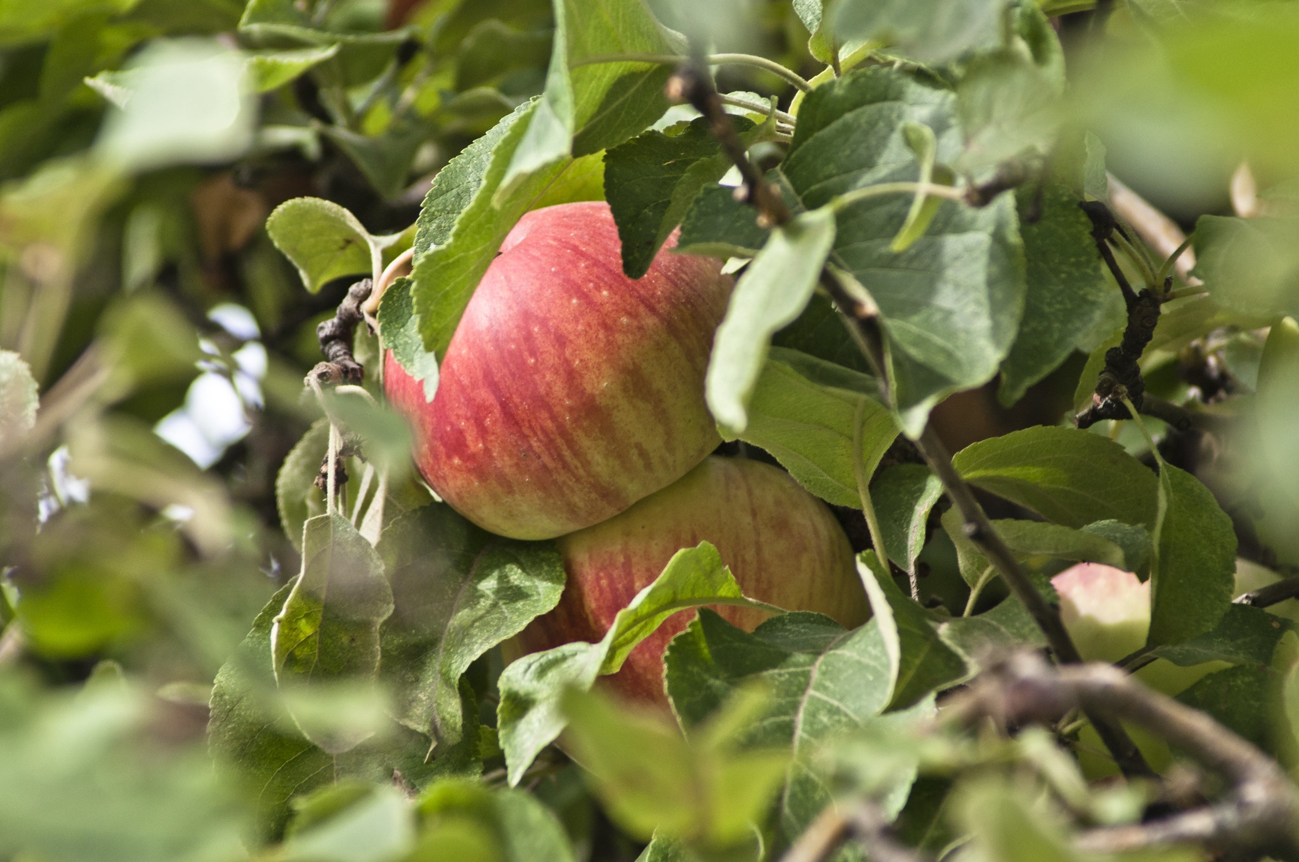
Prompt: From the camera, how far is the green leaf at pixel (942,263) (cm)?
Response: 29.7 cm.

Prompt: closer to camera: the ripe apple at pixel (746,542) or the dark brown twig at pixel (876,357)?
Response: The dark brown twig.

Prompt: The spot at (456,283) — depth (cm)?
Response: 34.2 cm.

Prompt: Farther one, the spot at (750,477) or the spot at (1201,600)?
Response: The spot at (750,477).

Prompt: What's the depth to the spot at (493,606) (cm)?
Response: 39.7 cm.

